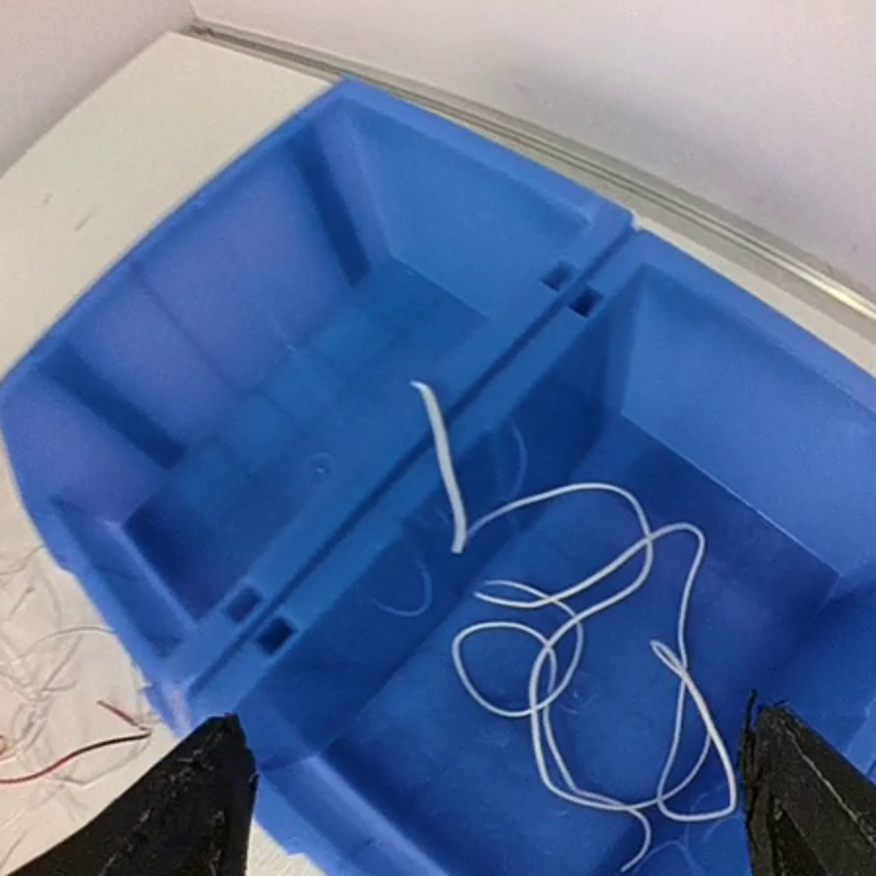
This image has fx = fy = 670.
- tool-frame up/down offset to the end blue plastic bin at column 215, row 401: Down by 4.2 cm
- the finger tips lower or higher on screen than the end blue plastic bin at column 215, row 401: Lower
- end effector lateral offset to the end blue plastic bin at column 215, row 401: Left by 13.6 cm
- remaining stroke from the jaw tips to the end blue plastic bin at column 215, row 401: 22.1 cm
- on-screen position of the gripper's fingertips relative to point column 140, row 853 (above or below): Above
